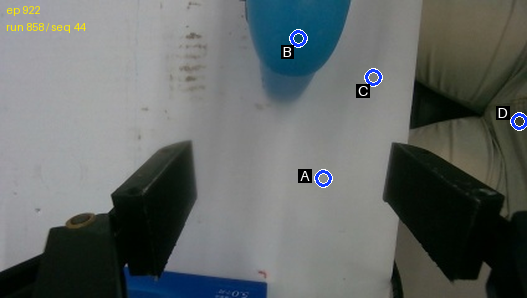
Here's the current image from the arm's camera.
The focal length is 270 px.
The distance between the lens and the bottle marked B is 12.8 centimeters.
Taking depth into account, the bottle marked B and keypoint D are 43.7 centimeters apart.
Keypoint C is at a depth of 28.4 centimeters.
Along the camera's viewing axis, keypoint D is 38.4 centimeters out.
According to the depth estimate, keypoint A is 29.2 centimeters from the camera.
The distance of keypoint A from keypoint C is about 11.9 centimeters.
